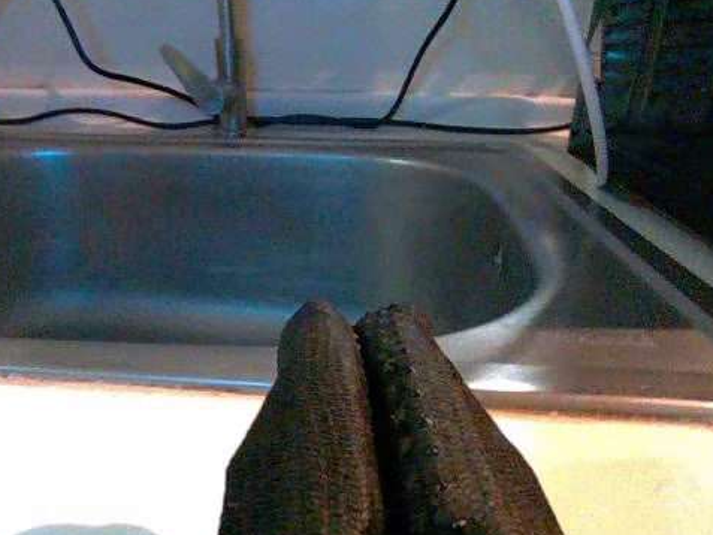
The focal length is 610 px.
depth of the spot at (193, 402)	16.8 cm
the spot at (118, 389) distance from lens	17.3 cm
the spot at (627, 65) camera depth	39.9 cm
